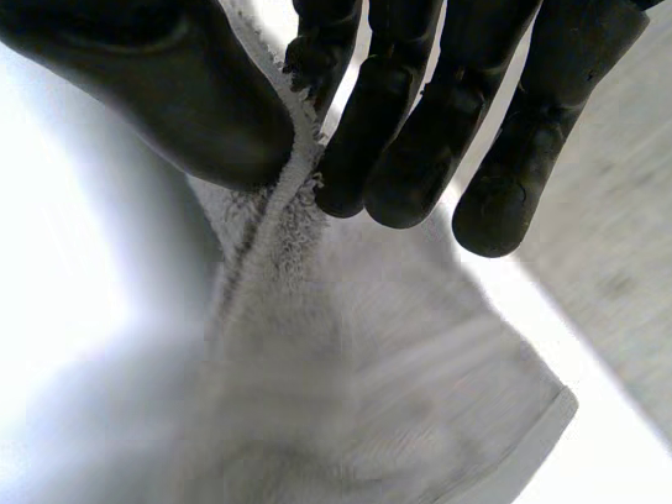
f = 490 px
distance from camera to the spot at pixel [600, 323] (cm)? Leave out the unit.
56.0
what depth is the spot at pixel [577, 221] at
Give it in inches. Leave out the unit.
22.7
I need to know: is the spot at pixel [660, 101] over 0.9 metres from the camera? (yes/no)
no
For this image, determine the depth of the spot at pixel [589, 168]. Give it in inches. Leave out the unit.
22.4
